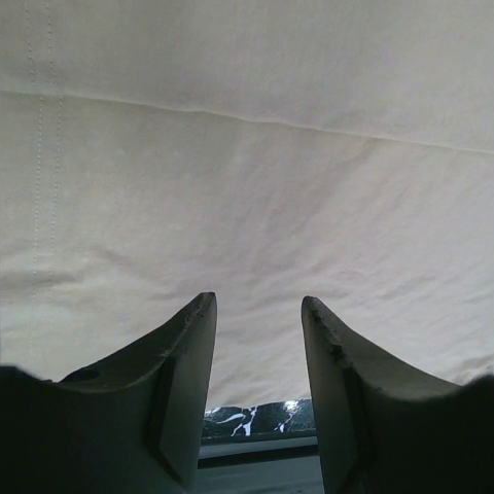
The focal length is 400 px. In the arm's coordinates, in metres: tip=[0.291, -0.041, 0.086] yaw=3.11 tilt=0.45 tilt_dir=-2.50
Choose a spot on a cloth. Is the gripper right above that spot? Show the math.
Cloth: pixel (247, 182)
Where the gripper would land: (209, 211)
Error right in the image ~ 0.020 m
Error up in the image ~ 0.013 m
Image right, in the arm's axes = (cos(yaw), sin(yaw)) = (cos(3.11), sin(3.11)) = (-1.000, 0.032)
Image up, in the arm's axes = (-sin(yaw), cos(yaw)) = (-0.032, -1.000)
Move = error right * image right + error up * image up = 0.020 * (-1.000, 0.032) + 0.013 * (-0.032, -1.000) = (-0.020, -0.012) m
New position = tip + move = (0.291, -0.041) + (-0.020, -0.012) = (0.271, -0.053) m
Distance to move = sqrt((-0.020)**2 + (-0.012)**2) = 0.023 m
Lined up (within 0.02 m)? 0.023 >= 0.02, so no
